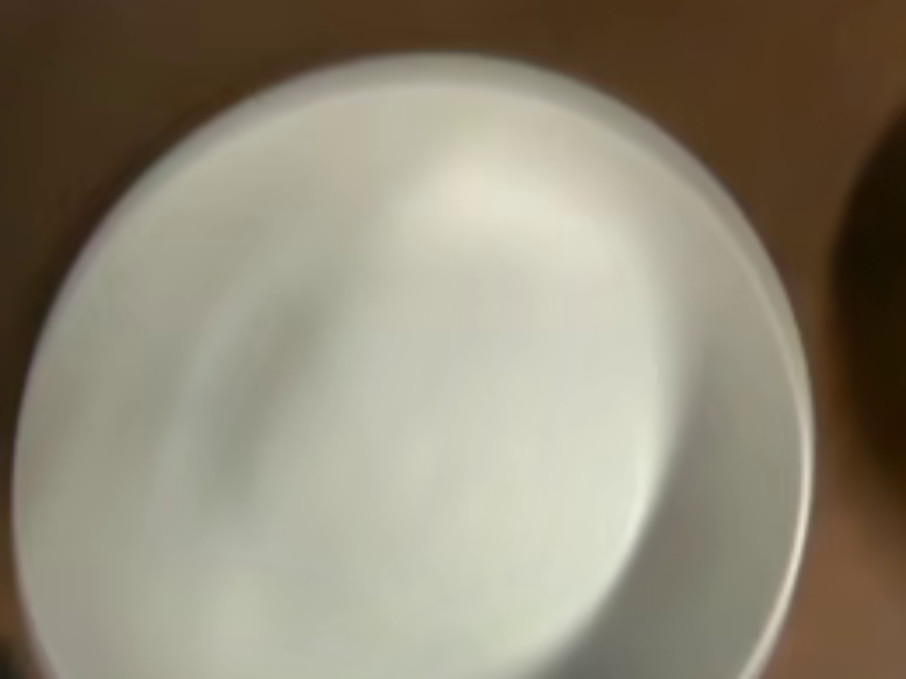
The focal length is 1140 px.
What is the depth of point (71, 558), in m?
0.294
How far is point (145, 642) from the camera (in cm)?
30.7
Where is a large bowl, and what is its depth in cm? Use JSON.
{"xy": [418, 425], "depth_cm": 32.6}
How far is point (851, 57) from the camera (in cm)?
33.8
